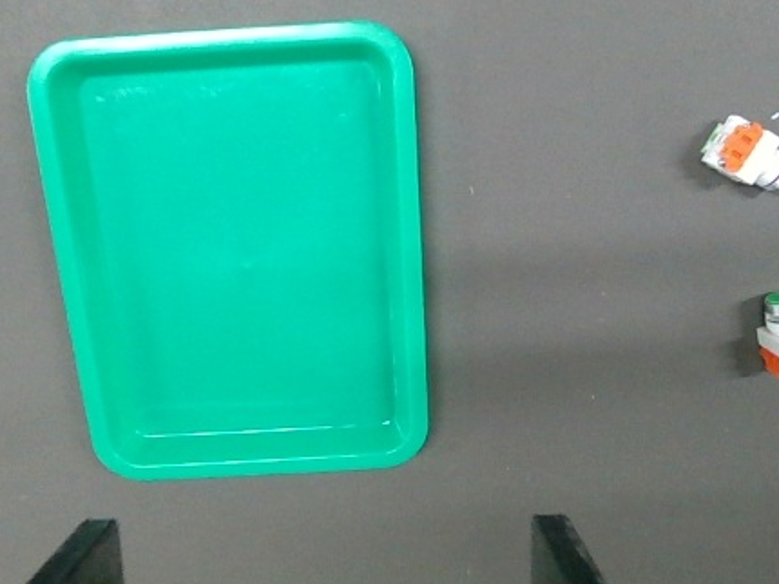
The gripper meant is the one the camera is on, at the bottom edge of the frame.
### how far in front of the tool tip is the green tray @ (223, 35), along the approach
32.9 cm.

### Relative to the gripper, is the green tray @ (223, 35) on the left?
Yep.

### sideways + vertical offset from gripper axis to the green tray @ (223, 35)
Left by 9.2 cm and up by 21.2 cm.

